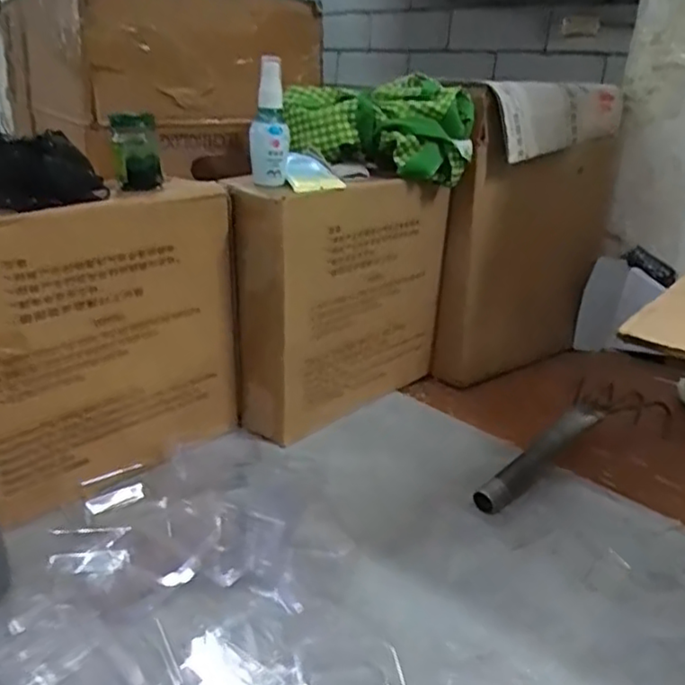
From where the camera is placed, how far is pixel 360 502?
0.64m

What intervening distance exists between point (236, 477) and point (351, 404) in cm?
20.1

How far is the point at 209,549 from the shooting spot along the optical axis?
515 mm

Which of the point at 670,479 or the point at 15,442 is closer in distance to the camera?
the point at 15,442

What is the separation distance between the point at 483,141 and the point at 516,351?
1.039 ft

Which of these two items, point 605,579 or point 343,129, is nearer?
point 605,579

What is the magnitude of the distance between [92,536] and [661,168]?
35.14 inches

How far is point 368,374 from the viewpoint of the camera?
804 mm

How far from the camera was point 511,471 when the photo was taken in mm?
651

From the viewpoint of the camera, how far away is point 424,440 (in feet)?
2.50

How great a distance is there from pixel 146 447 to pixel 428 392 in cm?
39.3

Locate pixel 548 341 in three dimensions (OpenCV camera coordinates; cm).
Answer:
(31.3, -0.2, 100.3)

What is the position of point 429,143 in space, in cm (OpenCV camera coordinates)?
(9.7, -22.2, 73.7)

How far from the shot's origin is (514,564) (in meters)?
0.56

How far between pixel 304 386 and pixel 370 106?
32.2 centimetres

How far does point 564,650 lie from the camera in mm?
484

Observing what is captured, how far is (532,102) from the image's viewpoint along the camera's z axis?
795 millimetres

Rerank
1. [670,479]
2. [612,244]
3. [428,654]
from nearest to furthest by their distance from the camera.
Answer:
[428,654], [670,479], [612,244]

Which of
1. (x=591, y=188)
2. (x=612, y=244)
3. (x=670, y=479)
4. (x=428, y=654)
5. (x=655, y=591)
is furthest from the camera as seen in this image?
(x=612, y=244)

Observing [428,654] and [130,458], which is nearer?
[428,654]

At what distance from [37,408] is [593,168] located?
772 mm

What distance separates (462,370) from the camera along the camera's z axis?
899 millimetres

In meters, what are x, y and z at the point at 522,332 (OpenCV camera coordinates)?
(0.261, -0.015, 0.957)
